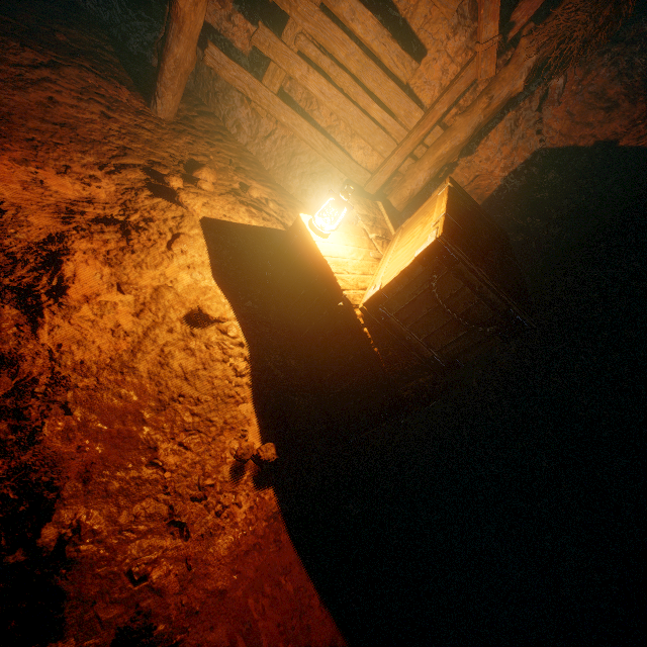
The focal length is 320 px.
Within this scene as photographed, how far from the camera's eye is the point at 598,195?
397cm

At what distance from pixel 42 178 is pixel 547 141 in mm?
6067

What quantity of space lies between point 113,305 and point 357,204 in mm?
2884

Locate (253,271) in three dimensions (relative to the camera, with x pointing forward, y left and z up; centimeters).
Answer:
(364, 79, 59)

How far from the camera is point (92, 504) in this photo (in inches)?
73.4

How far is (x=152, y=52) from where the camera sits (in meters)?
4.83

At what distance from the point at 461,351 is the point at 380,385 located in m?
0.73

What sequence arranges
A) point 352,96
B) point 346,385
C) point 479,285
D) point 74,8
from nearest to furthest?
1. point 479,285
2. point 346,385
3. point 352,96
4. point 74,8

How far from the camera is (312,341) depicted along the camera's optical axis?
3111mm

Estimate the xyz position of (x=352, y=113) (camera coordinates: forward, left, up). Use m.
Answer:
(4.37, -0.39, 2.83)

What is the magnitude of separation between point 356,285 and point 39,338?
2351mm

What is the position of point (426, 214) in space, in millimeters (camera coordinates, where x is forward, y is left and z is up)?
(3395, -1077, 1140)

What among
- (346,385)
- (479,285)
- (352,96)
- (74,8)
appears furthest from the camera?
(74,8)

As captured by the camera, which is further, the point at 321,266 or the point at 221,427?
the point at 321,266

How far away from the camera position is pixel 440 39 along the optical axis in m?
3.98

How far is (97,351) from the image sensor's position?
227 cm

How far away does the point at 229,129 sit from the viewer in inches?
205

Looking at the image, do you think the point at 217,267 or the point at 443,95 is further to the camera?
the point at 443,95

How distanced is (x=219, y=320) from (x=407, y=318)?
1.62 meters

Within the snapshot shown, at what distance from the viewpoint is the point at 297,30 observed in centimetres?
390

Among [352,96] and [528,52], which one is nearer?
[528,52]

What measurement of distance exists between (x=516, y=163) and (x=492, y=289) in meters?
3.69

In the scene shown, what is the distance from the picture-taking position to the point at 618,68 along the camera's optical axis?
4109 mm
